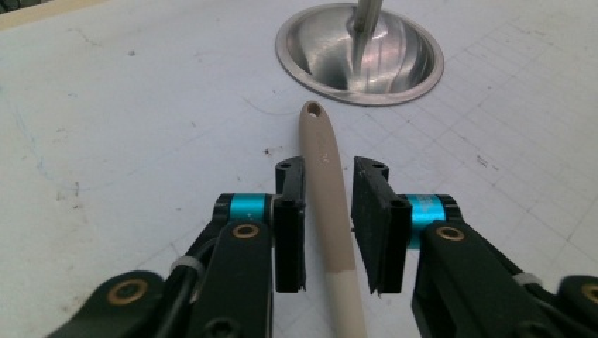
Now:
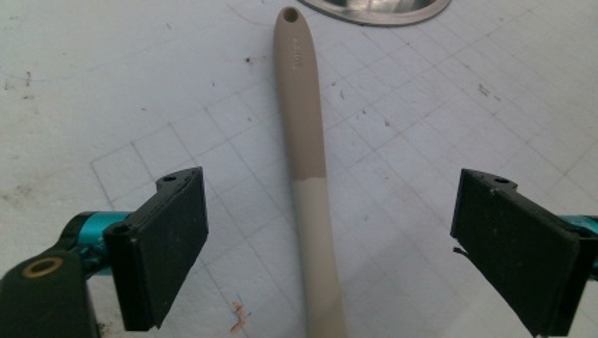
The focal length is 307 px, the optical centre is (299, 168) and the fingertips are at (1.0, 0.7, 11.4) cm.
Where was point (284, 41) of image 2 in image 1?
[310, 135]
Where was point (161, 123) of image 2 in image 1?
[196, 222]
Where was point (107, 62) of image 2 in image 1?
[143, 165]
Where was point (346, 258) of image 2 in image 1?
out of view
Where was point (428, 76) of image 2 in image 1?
[430, 152]
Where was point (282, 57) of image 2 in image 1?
[309, 150]
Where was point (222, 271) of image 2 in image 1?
out of view
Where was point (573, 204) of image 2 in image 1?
[580, 271]
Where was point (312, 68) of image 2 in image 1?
[336, 160]
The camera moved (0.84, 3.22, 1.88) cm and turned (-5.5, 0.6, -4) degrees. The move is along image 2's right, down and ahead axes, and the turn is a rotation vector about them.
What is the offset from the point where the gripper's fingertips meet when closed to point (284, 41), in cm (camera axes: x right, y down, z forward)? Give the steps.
In image 1: (310, 135)
Lens distortion: small
Corrected for the turn = (310, 135) rotated by (5.5, -0.6, 4) degrees = (310, 106)
Disparity in y = 106 - 41 = 65 px
Pixels from centre = 106 - 168 = -62 px
Depth = (focal length · move down - pixels from centre · move ahead) / disparity = (307 · 3.22 - (-62) · 1.88) / 65 = (988.54 - (-116.56)) / 65 = 1105.1 / 65 = 17.0 cm
Right of the camera = (x - centre x) · depth / focal length = (284 - 299) · 17.0 / 307 = -0.8 cm
Down from the camera = (y - centre y) · depth / focal length = (41 - 168) · 17.0 / 307 = -7.0 cm
From the fingertips = (right, down, depth) - fingertips = (-0.8, -7.0, 17.0) - (1.0, 0.7, 11.4) = (-1.8, -7.7, 5.6) cm
Between the fingers? no
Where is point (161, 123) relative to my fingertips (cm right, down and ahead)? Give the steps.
In image 1: (196, 222)
Lens distortion: small
Corrected for the turn = (196, 222) rotated by (5.5, -0.6, 4) degrees = (191, 185)
Disparity in y = 185 - 123 = 62 px
Pixels from centre = 185 - 168 = 17 px
Depth = (focal length · move down - pixels from centre · move ahead) / disparity = (307 · 3.22 - 17 · 1.88) / 62 = (988.54 - 31.96) / 62 = 956.58 / 62 = 15.4 cm
Right of the camera = (x - centre x) · depth / focal length = (161 - 299) · 15.4 / 307 = -6.9 cm
Down from the camera = (y - centre y) · depth / focal length = (123 - 168) · 15.4 / 307 = -2.3 cm
From the fingertips = (right, down, depth) - fingertips = (-6.9, -2.3, 15.4) - (1.0, 0.7, 11.4) = (-7.9, -3.0, 4.0) cm
Between the fingers? no
